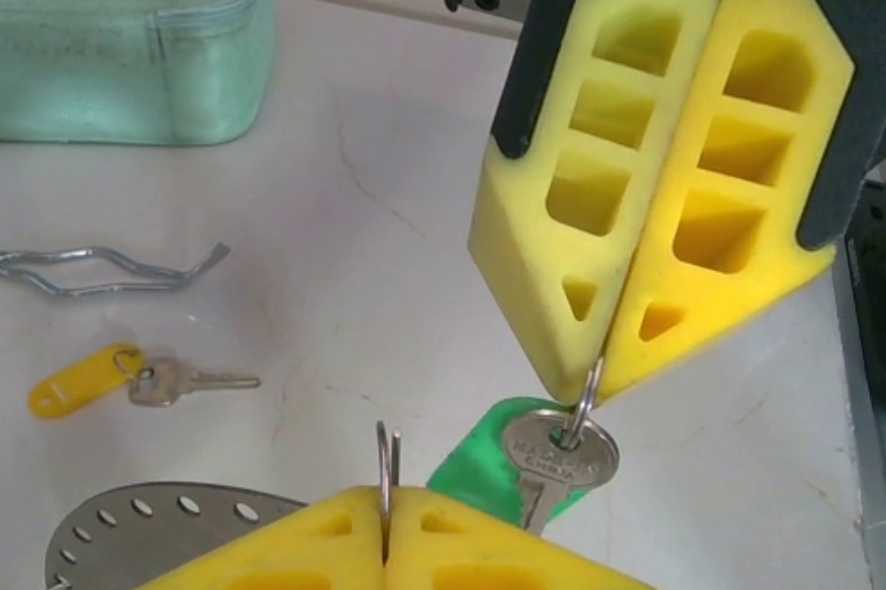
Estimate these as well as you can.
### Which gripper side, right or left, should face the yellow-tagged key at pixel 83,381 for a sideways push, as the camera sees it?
left

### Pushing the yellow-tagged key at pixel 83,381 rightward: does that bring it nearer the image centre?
yes

